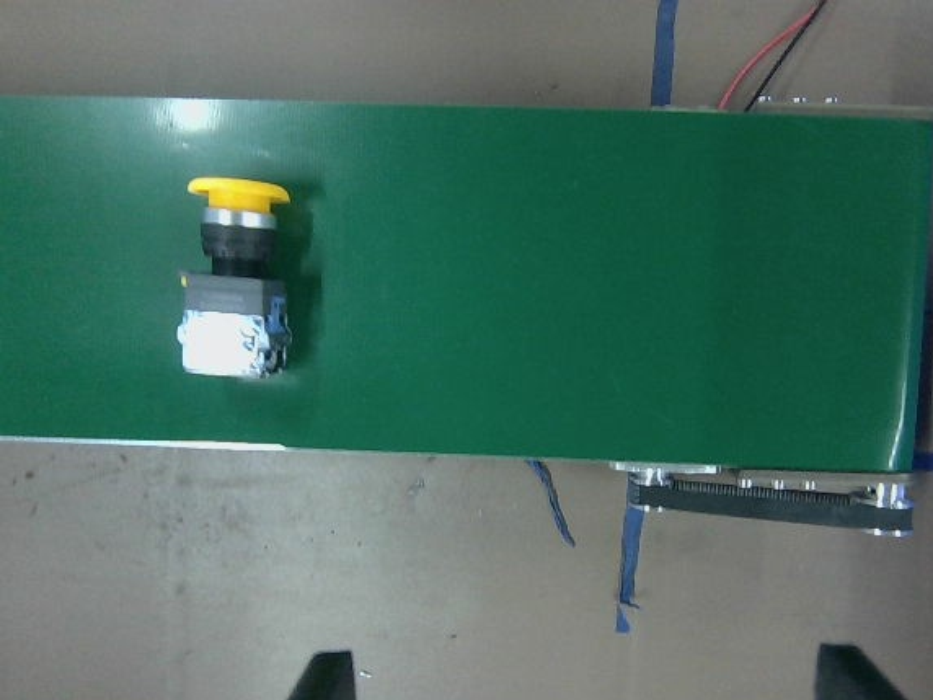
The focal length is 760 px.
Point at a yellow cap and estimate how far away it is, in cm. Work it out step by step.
Pixel: (230, 194)
Opposite edges: (187, 189), (290, 200)
Size in pixels = √((290 - 187)² + (200 - 189)²) = 104 px
True size ≈ 4.3 cm
Depth = focal length × true size / size in pixels = 760 × 4.3 / 104 = 31.4 cm
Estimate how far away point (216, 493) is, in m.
0.413
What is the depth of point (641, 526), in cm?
41.0
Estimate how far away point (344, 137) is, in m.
0.328
